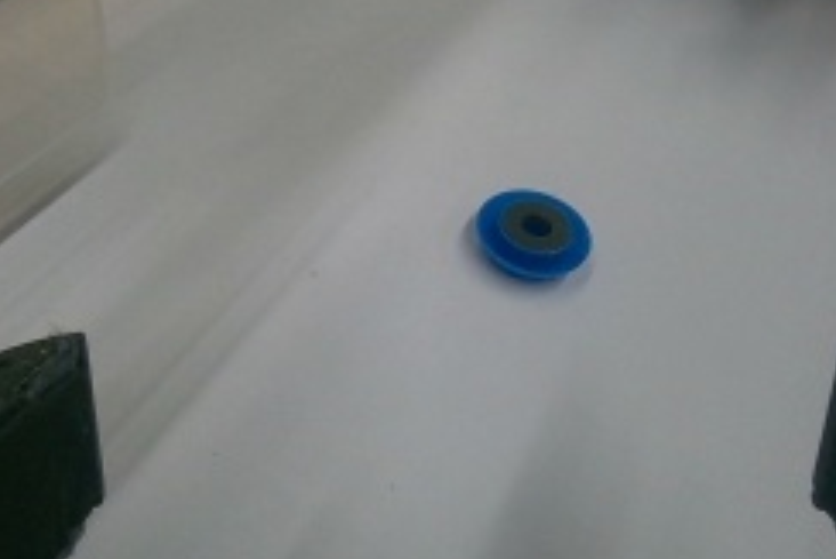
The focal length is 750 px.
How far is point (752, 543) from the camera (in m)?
0.153
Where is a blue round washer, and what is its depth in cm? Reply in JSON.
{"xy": [532, 234], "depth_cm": 19.4}
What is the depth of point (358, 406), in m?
0.162
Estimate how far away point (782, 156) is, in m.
0.233
